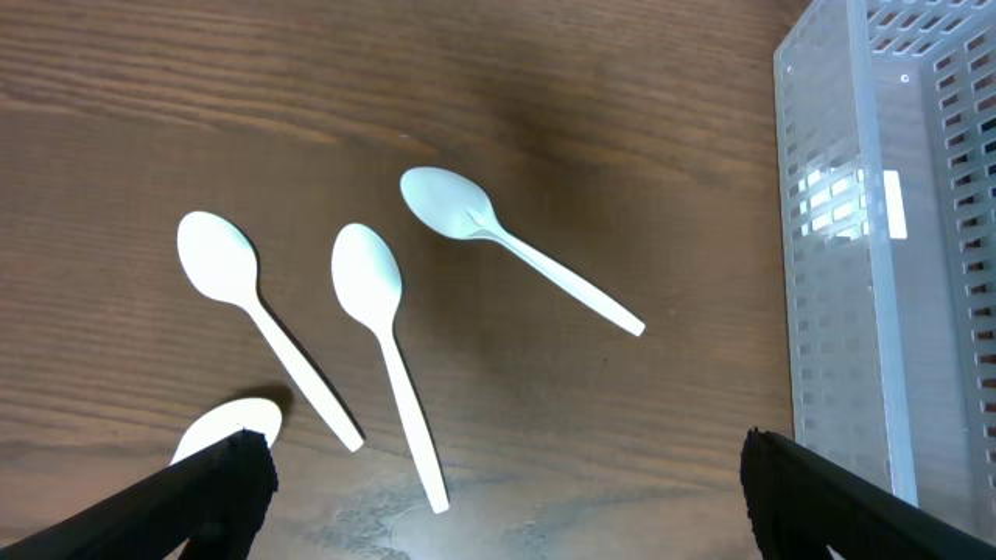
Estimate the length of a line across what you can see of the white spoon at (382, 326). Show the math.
True size ≈ 16.8 cm
Edge pixels: (349, 226), (444, 511)
Apparent size = sqrt((444 - 349)^2 + (511 - 226)^2) = 300 px
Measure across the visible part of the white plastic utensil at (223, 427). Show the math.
True size ≈ 5.4 cm
Edge pixels: (182, 435), (281, 418)
Apparent size = sqrt((281 - 182)^2 + (435 - 418)^2) = 100 px
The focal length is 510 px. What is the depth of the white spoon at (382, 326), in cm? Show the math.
Depth = focal length * true size / apparent size = 510 * 16.8 / 300 = 28.6 cm
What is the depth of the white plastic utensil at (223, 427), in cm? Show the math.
Depth = focal length * true size / apparent size = 510 * 5.4 / 100 = 27.5 cm
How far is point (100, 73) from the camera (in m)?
0.31
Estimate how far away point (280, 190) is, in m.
0.30
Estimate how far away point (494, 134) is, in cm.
31.4
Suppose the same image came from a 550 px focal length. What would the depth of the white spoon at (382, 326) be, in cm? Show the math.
Depth = focal length * true size / apparent size = 550 * 16.8 / 300 = 30.8 cm
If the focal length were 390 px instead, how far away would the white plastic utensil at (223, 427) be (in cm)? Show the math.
Depth = focal length * true size / apparent size = 390 * 5.4 / 100 = 21.1 cm
